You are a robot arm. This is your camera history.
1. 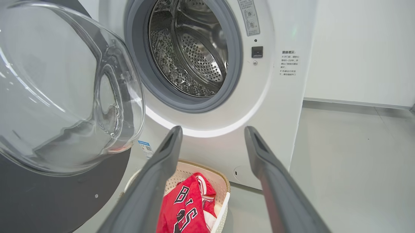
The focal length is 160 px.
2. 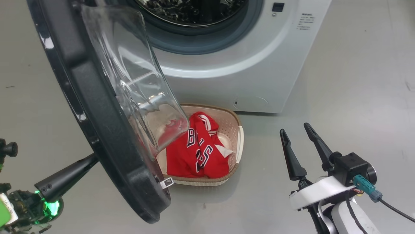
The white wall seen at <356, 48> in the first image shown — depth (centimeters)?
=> 64.3 cm.
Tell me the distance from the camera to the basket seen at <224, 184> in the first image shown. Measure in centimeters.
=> 44.9 cm.
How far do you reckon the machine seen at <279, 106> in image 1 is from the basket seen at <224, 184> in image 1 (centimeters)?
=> 25.8 cm.
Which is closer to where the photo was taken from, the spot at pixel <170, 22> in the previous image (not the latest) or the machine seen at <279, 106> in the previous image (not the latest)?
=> The machine seen at <279, 106> in the previous image (not the latest).
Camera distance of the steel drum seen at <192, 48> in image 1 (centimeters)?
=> 74.1 cm.
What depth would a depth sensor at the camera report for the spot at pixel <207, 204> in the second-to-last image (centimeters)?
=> 48.1 cm.
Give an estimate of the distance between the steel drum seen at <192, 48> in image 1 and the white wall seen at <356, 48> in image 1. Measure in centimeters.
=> 70.9 cm.
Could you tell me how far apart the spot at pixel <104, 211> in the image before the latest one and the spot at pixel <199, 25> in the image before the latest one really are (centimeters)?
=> 80.1 cm.
